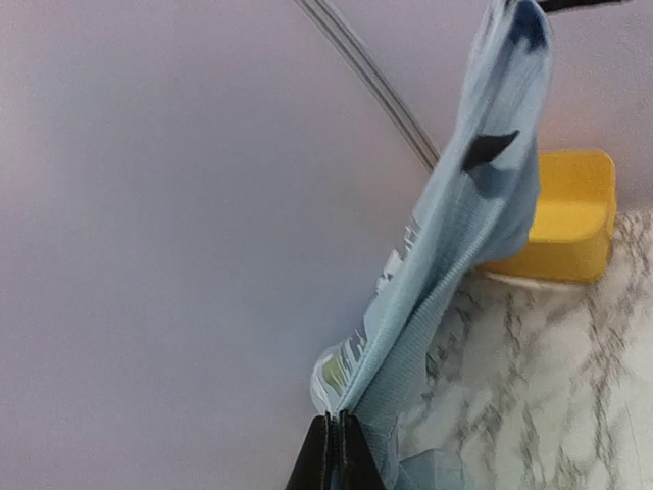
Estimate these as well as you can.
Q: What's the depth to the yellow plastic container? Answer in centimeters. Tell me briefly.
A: Measured from the camera, the yellow plastic container is 50 centimetres away.
